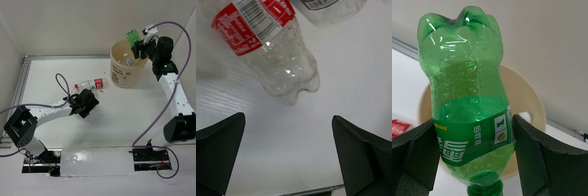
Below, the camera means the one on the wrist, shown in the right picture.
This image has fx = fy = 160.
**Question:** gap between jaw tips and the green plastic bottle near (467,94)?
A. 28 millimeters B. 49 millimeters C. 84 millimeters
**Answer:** B. 49 millimeters

